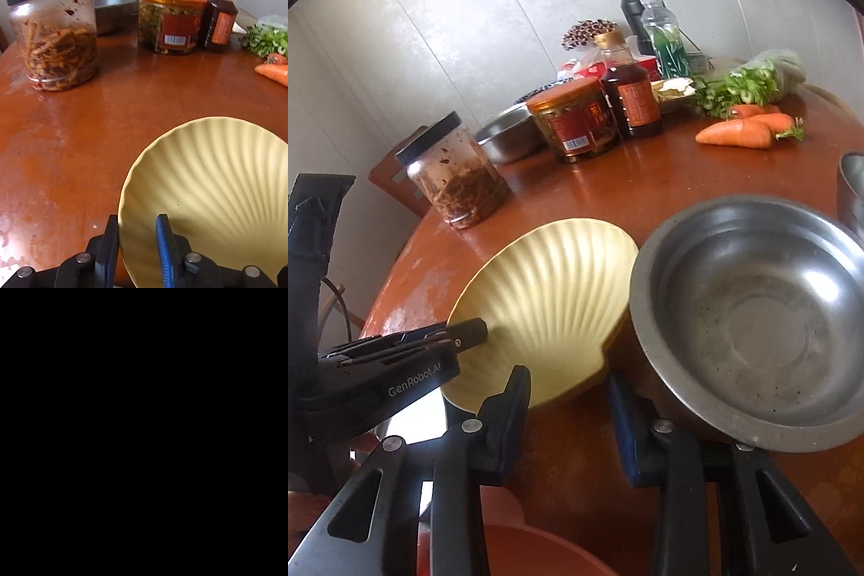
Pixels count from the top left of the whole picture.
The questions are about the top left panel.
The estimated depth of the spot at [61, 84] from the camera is 0.206 m.
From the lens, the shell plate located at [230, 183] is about 0.141 m away.
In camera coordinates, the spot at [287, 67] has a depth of 0.275 m.
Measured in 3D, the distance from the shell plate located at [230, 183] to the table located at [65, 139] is 0.150 m.
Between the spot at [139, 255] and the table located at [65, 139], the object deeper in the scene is the table located at [65, 139].
